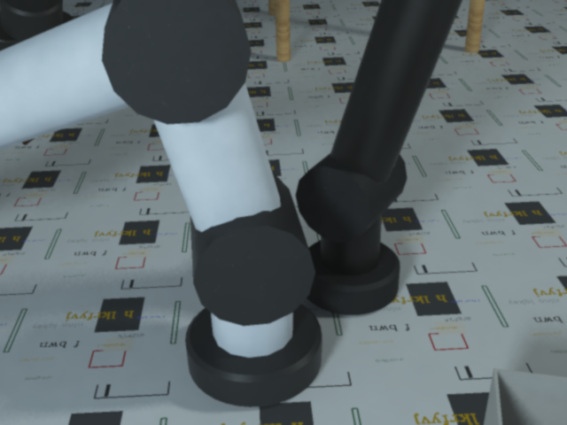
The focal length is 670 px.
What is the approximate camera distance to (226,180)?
469 mm

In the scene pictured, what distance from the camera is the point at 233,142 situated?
0.460 metres

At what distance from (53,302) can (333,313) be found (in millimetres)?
284

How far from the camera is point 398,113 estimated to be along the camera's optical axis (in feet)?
1.814

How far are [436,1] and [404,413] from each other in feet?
1.046

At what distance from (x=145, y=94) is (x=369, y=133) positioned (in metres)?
0.218

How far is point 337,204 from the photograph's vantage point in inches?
23.62

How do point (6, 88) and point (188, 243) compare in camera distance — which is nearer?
point (6, 88)

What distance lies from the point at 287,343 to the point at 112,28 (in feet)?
0.976

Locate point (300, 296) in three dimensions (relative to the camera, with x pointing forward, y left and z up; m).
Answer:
(0.510, -0.013, -0.063)

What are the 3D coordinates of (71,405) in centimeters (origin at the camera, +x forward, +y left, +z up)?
(55.6, 17.7, -16.1)

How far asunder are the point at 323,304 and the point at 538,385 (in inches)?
8.94

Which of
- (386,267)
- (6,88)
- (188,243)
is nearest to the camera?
(6,88)

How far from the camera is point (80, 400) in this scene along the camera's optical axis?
0.561 meters

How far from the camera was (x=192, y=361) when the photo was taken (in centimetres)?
55.8

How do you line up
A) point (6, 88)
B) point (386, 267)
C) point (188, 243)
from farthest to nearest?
point (188, 243) > point (386, 267) > point (6, 88)

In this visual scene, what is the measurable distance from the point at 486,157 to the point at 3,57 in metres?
0.676

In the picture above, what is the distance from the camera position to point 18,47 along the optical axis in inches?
18.71

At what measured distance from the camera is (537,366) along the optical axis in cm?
58.9

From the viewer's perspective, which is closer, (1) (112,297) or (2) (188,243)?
(1) (112,297)

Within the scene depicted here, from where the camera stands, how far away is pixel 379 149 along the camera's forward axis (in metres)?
0.574

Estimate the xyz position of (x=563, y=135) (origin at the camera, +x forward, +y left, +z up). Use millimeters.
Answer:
(1003, -410, 112)
